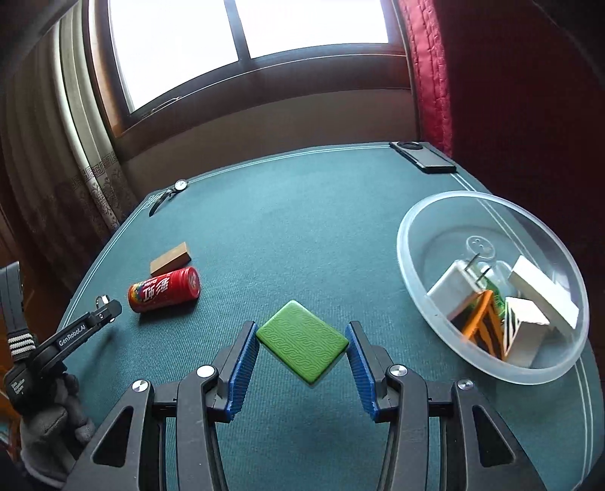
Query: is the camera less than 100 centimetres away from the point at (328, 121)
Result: Yes
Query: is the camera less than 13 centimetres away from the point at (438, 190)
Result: No
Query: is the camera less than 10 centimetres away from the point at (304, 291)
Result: No
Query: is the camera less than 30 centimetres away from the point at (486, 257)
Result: Yes
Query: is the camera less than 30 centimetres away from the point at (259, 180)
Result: No
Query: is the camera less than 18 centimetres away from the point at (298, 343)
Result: Yes
